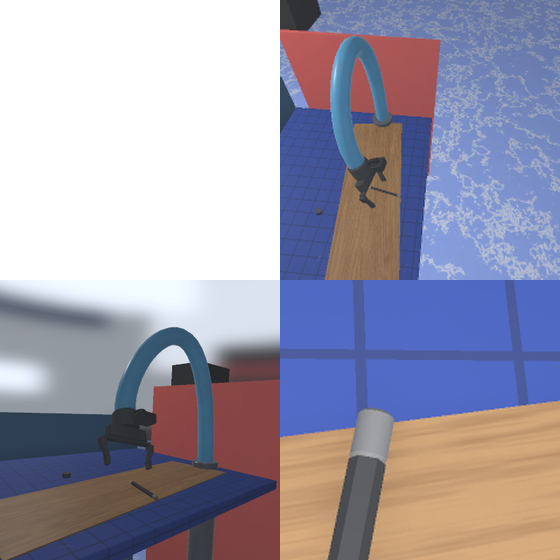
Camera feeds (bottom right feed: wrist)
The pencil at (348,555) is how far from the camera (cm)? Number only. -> 14.7
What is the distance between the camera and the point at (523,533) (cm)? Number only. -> 16.3
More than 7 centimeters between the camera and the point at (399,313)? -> yes
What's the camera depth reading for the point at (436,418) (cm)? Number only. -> 17.1
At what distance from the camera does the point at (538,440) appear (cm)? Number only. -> 17.2
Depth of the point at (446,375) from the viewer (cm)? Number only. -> 17.9
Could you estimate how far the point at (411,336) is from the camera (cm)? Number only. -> 18.2
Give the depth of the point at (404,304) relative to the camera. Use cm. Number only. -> 18.5
